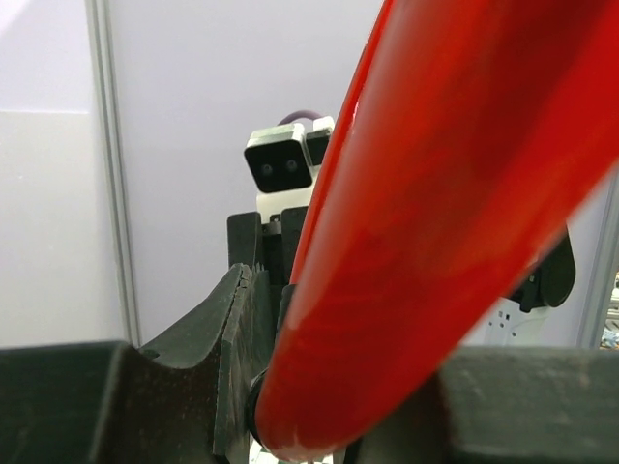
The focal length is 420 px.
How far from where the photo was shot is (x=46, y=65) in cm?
75.0

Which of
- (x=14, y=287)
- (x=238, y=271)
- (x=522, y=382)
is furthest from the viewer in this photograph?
(x=14, y=287)

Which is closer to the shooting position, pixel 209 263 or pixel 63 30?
pixel 63 30

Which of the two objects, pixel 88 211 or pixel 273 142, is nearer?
pixel 273 142

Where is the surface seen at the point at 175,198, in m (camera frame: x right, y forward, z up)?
(-0.304, 0.942, 0.075)

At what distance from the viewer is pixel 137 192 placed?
37.60 inches

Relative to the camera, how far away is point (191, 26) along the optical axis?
0.84 metres

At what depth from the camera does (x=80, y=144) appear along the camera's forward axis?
84.6 cm

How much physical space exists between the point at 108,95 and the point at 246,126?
0.31m

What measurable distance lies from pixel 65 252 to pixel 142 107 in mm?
346

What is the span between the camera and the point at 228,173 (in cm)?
90.5

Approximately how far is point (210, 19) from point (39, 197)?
1.559 feet

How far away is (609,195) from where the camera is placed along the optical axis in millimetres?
779

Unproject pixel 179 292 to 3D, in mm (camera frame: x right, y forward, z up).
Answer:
(-313, 1001, -146)

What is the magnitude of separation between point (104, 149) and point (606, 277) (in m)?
1.07

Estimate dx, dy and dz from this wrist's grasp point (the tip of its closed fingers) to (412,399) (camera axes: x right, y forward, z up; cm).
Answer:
(1.3, -11.6, 0.5)

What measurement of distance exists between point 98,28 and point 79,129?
215 millimetres

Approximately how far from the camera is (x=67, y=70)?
0.80 metres

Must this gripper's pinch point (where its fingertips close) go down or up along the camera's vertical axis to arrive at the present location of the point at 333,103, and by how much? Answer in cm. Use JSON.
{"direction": "up", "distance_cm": 27.4}

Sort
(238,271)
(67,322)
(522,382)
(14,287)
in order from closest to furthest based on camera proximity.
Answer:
1. (522,382)
2. (238,271)
3. (14,287)
4. (67,322)

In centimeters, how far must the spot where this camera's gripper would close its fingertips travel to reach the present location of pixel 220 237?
82.1

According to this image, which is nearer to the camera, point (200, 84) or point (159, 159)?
point (200, 84)

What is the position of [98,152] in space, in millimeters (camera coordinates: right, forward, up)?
(-460, 899, 174)

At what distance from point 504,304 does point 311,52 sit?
576mm

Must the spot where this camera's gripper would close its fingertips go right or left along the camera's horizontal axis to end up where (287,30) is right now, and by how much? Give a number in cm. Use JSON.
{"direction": "left", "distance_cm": 3.7}

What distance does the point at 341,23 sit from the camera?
79.4cm

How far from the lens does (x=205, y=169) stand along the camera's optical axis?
0.91 meters
